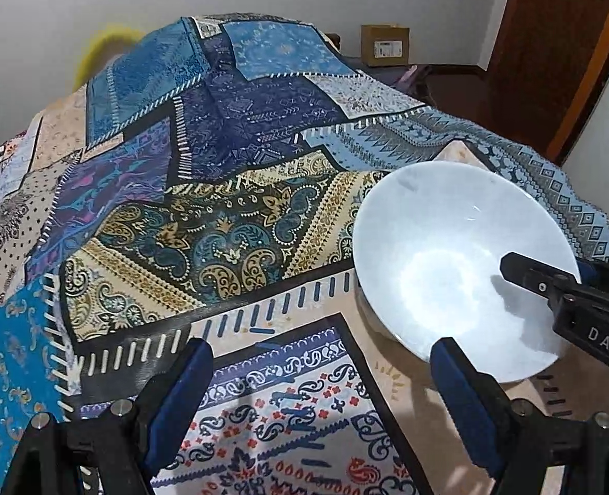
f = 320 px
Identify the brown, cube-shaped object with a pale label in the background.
It is a cardboard box.
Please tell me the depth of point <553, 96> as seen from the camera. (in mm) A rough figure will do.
1209
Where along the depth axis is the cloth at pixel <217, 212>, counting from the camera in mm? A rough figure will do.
203
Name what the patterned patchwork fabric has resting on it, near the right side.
A bowl
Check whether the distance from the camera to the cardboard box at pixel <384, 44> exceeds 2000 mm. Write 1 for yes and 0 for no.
0
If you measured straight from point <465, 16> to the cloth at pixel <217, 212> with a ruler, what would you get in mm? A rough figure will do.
2069
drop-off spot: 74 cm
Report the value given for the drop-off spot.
74 cm
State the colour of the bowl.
White
